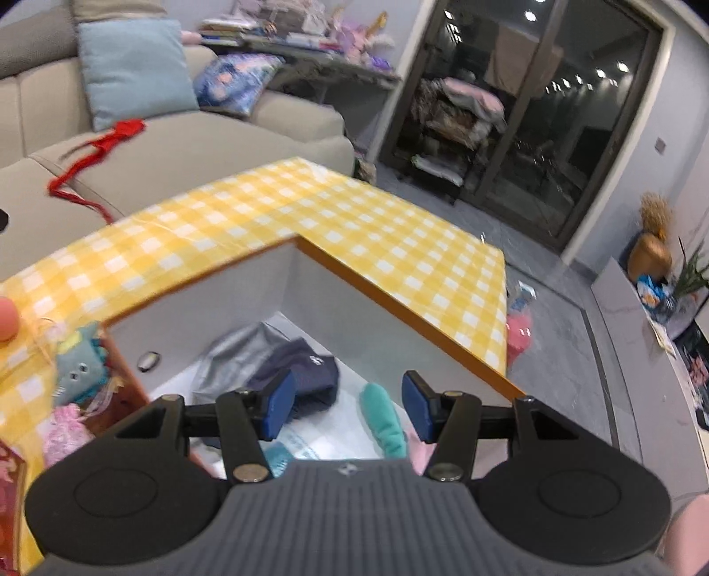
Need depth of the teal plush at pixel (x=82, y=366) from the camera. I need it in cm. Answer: It's 22.2 centimeters away.
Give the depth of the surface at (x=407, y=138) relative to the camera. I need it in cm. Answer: Estimated at 224.9 centimeters.
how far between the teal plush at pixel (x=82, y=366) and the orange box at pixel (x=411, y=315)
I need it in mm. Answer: Straight line: 302 millimeters.
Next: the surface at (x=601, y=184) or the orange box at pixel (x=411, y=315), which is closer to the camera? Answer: The nearer one is the orange box at pixel (x=411, y=315).
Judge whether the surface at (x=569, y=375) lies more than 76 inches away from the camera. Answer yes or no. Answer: no
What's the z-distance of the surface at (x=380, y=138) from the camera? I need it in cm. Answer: I'd estimate 223.0 centimeters.
